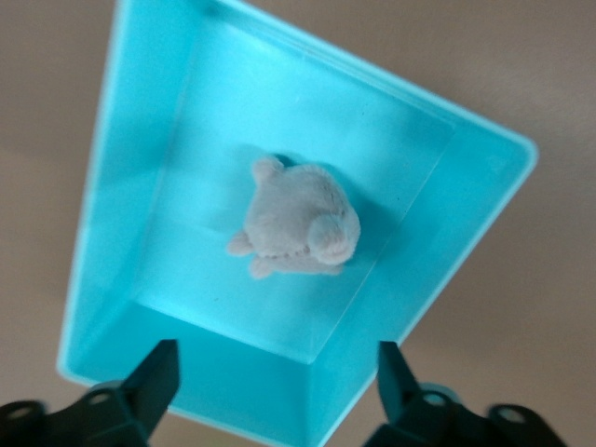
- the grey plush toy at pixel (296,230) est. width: 9 centimeters
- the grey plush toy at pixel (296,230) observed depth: 27 centimeters
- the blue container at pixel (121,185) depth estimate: 27 centimeters
